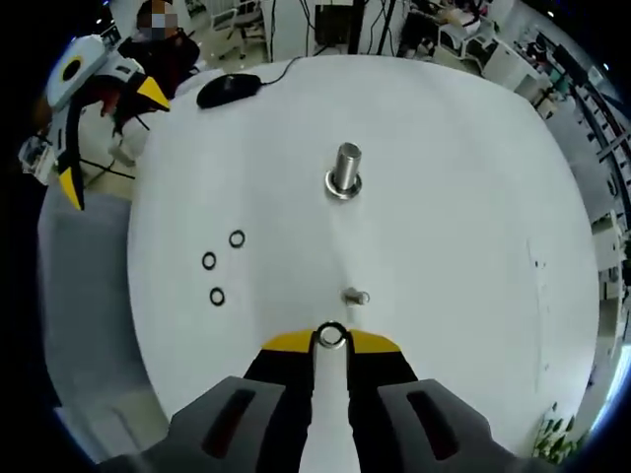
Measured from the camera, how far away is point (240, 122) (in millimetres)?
239

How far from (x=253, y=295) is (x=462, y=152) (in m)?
0.33

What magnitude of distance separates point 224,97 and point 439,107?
0.35 meters

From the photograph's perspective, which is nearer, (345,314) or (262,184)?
(345,314)

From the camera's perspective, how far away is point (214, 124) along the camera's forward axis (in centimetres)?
23.9

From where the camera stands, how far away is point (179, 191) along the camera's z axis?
0.21 metres

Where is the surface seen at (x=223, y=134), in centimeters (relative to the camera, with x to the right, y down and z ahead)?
(-13.4, -14.4, 23.4)

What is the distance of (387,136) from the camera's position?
23.7 cm

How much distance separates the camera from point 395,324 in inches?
7.20

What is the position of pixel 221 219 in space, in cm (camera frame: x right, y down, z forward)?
(-10.8, -2.3, 20.4)

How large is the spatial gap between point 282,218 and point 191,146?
0.597 ft

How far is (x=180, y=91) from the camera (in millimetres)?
292

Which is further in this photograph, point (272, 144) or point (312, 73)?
point (312, 73)

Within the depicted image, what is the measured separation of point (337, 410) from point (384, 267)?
0.512 ft

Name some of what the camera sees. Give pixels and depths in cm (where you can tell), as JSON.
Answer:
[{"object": "white table", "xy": [462, 197], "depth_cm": 22.0}, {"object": "thin upright steel bolt", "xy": [355, 295]}]

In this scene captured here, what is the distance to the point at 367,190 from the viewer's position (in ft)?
0.71

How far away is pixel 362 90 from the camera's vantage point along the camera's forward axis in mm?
261
